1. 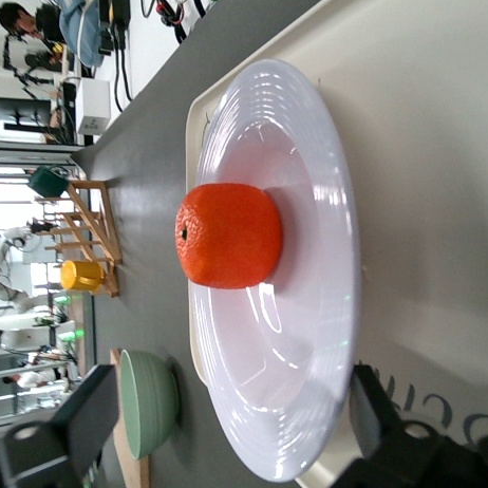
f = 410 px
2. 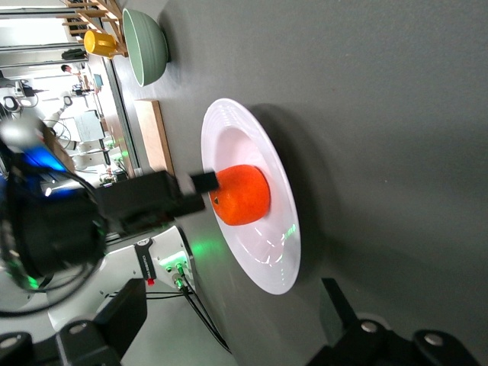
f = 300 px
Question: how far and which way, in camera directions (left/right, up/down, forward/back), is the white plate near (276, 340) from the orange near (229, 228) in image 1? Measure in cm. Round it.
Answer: Right by 3 centimeters, then down by 7 centimeters, then forward by 4 centimeters.

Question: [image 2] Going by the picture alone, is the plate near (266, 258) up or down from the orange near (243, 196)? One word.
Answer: Down.

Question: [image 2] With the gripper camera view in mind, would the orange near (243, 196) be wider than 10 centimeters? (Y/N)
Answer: N.

